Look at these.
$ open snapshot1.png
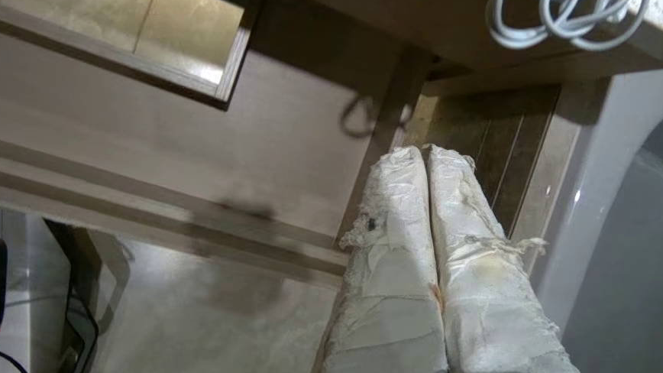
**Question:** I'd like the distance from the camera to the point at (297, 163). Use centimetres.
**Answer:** 82.0

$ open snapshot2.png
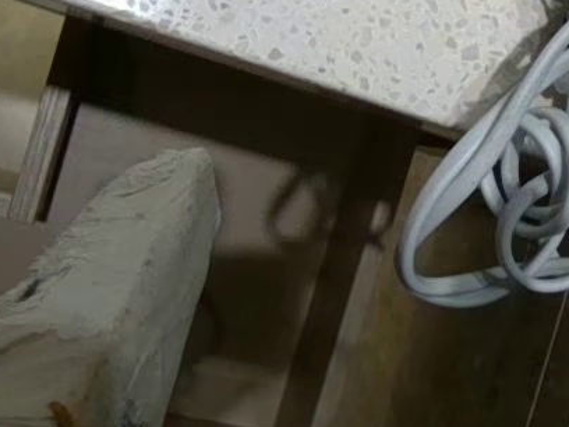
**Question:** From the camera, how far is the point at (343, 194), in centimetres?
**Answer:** 82.8

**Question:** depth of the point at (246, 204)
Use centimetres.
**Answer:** 82.8

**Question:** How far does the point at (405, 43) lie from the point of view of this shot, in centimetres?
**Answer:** 26.9

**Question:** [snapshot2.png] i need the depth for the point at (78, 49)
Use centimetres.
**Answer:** 68.6

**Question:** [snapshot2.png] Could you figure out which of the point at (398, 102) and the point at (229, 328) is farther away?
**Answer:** point at (229, 328)

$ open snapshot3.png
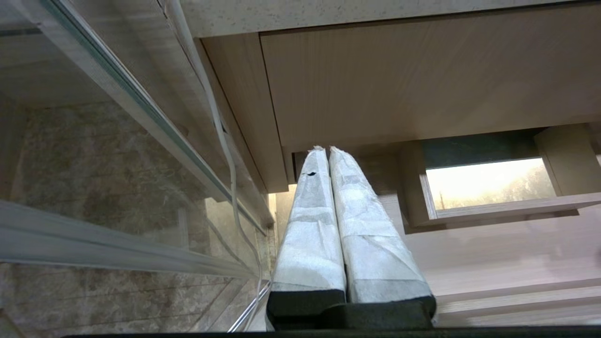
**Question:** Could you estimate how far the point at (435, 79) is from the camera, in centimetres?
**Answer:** 41.2

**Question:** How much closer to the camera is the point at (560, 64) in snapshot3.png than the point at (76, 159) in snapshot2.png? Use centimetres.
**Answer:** 39.9

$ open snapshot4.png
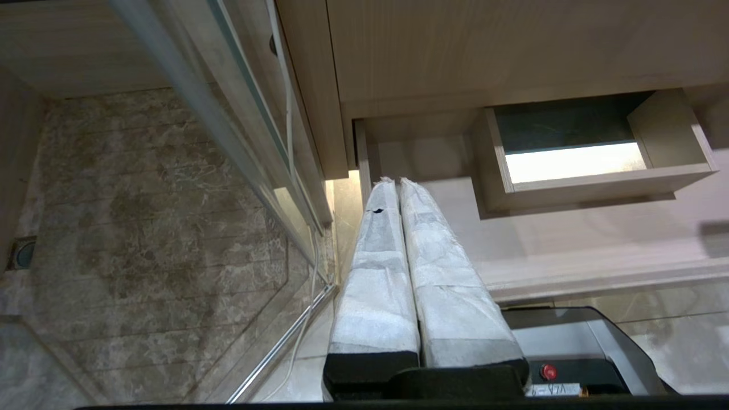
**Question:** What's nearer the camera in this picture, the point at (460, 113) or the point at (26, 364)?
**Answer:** point at (460, 113)

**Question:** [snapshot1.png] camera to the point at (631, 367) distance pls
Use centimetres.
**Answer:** 101.5

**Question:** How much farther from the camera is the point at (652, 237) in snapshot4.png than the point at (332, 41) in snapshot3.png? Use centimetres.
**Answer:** 44.4

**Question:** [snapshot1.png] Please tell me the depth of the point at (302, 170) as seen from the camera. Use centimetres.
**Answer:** 82.3

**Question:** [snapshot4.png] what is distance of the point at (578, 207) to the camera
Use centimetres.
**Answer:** 79.3

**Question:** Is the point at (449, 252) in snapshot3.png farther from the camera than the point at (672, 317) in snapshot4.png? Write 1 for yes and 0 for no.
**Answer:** 0

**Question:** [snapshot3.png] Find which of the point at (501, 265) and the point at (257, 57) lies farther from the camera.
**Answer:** point at (501, 265)

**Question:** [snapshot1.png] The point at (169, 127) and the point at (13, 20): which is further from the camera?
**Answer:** point at (169, 127)

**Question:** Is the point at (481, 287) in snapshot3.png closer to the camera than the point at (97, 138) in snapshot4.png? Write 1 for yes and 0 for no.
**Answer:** 1

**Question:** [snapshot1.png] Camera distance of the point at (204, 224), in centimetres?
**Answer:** 70.6

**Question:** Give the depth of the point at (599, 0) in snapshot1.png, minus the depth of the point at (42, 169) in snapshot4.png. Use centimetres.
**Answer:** -84.2

